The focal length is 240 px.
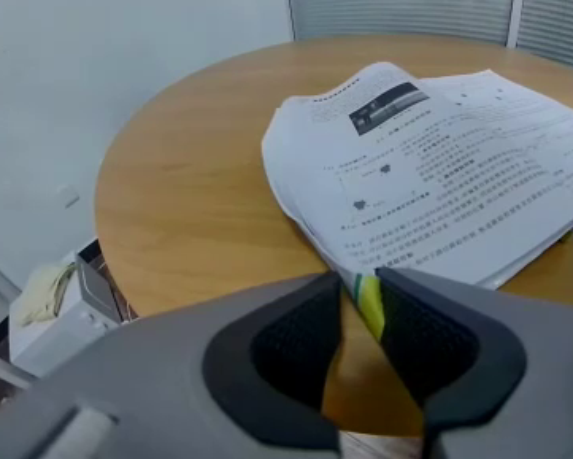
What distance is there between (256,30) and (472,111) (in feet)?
4.271

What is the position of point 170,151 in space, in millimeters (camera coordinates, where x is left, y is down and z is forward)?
(135, -80, 266)

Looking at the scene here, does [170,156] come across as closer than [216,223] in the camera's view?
No

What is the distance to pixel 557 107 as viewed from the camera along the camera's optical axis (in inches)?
5.38

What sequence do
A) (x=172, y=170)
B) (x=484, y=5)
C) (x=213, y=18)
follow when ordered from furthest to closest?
(x=213, y=18), (x=484, y=5), (x=172, y=170)

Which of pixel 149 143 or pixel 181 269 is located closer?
pixel 181 269

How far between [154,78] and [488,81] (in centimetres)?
132.7

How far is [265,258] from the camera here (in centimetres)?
15.0

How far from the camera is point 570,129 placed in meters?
0.114

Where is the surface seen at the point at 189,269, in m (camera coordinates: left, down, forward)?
(0.061, 0.026, 0.159)

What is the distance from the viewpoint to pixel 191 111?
34.1 cm

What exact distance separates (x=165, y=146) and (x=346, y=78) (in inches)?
10.96

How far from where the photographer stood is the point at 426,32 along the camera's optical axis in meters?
0.585

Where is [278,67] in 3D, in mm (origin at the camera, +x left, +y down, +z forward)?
(34, -331, 434)

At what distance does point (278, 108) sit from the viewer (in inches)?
10.14

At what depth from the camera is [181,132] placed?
0.295 m

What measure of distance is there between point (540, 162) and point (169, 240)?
0.283 m

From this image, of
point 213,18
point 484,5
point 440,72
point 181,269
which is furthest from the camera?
point 213,18

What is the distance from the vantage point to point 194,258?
0.537 feet

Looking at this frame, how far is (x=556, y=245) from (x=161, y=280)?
0.245 m

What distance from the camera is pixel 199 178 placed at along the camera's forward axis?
0.714 ft

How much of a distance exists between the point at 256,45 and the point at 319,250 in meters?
1.359

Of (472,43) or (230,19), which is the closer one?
(472,43)
